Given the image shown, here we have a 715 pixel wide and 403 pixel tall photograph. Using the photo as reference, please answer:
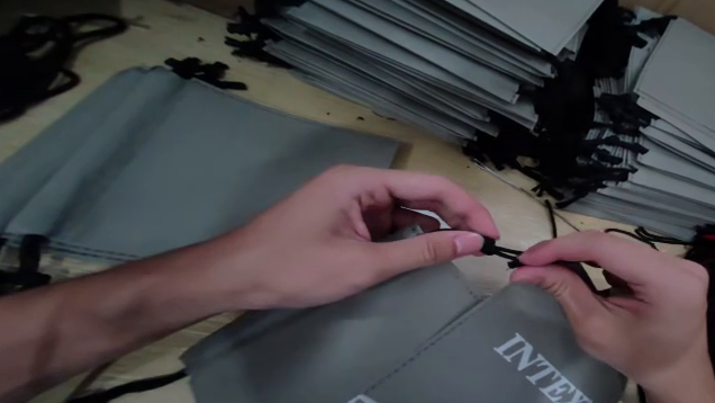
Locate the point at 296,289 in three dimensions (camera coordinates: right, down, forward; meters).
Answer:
(-0.024, 0.048, 0.159)

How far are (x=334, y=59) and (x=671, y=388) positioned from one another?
0.355 meters

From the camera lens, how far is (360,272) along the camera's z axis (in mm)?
156

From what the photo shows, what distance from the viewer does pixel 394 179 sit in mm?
180

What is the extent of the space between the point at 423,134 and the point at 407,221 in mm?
167

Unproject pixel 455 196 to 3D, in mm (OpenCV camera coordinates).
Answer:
(48, -5, 181)

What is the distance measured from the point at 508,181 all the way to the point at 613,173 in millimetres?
96

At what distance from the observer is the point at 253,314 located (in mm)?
241

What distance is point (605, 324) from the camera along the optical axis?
139 millimetres

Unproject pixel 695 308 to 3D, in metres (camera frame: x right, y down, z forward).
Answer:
(0.146, 0.062, 0.112)

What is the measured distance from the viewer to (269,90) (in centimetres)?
36.3

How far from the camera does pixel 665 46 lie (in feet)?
0.932

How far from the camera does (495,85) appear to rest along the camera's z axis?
0.781 ft

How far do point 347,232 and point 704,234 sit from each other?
37.6 cm

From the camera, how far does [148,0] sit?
0.405 m

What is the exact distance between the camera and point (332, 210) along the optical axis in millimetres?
170

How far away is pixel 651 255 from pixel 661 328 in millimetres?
47
